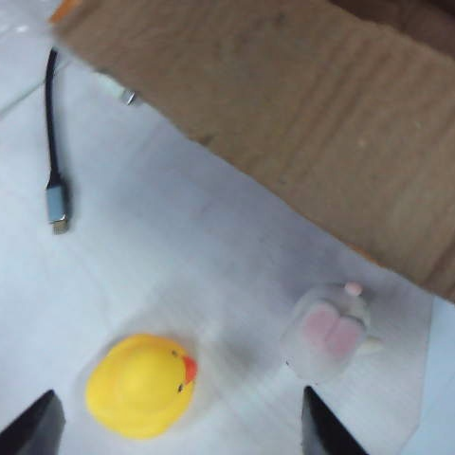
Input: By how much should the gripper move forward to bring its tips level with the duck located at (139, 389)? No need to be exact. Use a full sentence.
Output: The axial distance from the jaws to the duck located at (139, 389) is 6 centimeters.
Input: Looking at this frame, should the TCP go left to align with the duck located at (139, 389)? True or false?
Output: True.
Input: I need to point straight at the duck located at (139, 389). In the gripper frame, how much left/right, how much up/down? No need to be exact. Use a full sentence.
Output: Move the gripper 3 centimeters to the left and 7 centimeters down.
